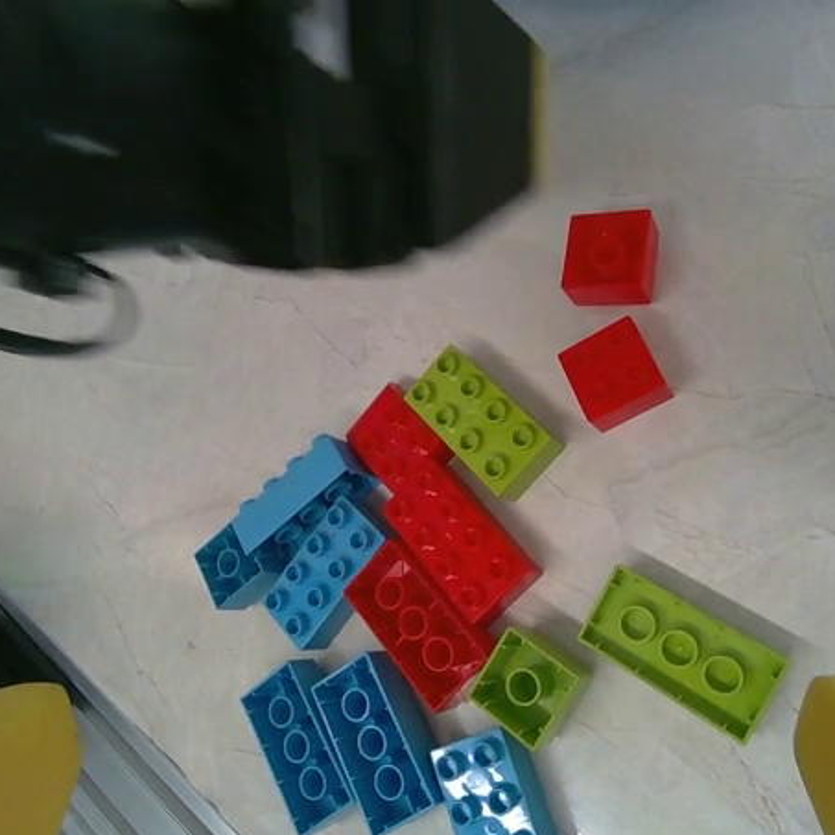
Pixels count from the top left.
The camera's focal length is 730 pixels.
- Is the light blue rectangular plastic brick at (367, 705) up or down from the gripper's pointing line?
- Go down.
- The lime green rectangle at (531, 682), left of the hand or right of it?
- Right, as far as I can tell.
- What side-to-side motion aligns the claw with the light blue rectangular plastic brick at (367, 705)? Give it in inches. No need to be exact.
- It comes to 1 in left.
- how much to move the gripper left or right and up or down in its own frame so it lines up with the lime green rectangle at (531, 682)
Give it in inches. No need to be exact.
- The in-plane displacement from the gripper axis to the lime green rectangle at (531, 682) amounts to 2 in right and 5 in down.
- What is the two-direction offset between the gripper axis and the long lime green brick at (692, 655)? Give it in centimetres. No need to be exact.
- The gripper should go 9 cm right and 10 cm down.
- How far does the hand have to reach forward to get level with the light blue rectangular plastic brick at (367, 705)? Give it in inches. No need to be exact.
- 6 in along the approach axis.
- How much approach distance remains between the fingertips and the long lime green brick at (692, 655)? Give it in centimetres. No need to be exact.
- Around 12 cm forward.
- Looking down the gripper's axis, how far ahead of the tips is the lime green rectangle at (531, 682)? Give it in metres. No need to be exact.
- It's 0.14 m.
